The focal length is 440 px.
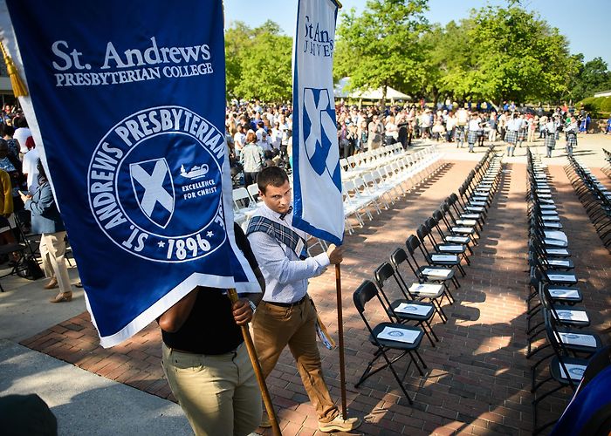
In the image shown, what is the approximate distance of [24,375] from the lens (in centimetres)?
479

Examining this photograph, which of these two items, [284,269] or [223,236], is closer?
[223,236]

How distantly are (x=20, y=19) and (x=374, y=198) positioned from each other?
10083mm

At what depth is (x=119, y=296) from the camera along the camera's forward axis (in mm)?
1983

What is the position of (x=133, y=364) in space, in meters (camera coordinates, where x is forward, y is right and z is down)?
(5.00, -1.93, 1.65)

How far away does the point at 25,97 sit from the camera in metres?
1.62

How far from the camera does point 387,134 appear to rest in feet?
69.7

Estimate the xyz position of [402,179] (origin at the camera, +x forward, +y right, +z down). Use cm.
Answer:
(1377, 301, -120)

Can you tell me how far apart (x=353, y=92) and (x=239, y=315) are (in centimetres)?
2960

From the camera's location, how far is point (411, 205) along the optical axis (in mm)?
12523

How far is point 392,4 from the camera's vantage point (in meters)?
26.8

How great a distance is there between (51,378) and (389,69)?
1018 inches

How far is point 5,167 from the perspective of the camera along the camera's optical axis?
318 inches

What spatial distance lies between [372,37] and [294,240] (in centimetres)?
2684

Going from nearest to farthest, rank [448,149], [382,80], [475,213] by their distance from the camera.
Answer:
[475,213] < [448,149] < [382,80]

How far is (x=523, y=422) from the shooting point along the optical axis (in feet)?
13.3

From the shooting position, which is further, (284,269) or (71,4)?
(284,269)

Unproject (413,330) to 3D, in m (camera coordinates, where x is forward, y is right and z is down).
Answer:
(4.70, 1.14, 1.18)

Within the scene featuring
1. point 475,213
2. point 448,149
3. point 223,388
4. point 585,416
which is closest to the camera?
point 585,416

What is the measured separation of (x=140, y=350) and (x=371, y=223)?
22.0 feet

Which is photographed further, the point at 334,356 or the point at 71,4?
the point at 334,356

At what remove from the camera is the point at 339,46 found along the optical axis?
2981 cm

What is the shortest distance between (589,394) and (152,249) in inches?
84.3
